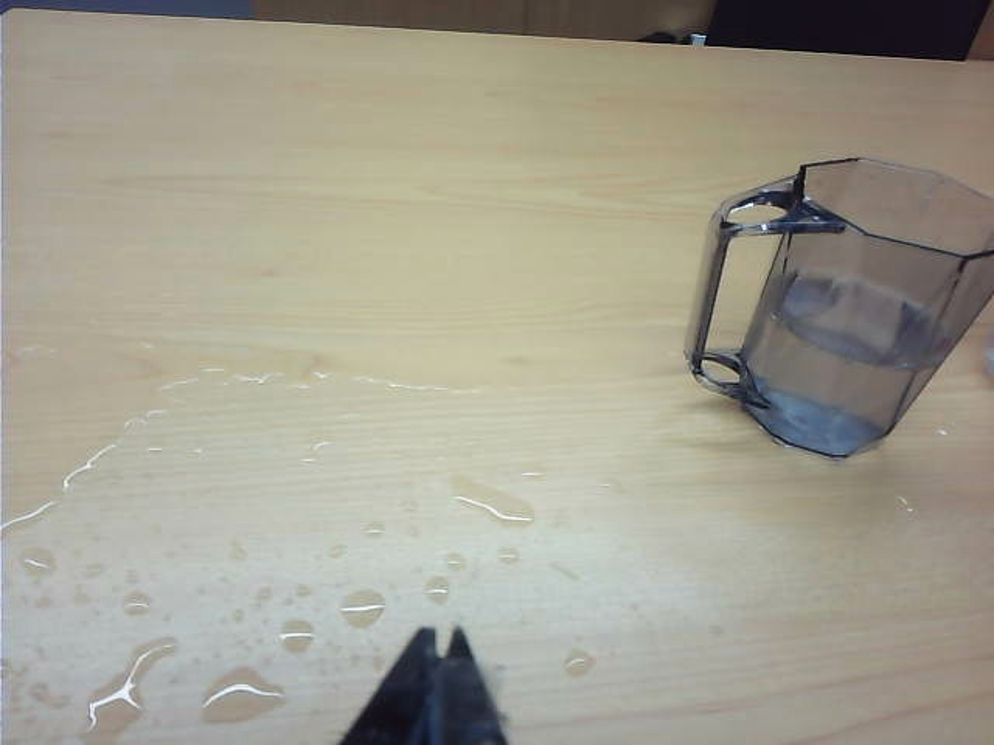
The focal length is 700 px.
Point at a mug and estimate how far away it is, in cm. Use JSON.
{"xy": [847, 303], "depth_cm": 25.5}
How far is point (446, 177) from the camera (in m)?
0.501
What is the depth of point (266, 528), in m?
0.251
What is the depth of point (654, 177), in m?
0.532
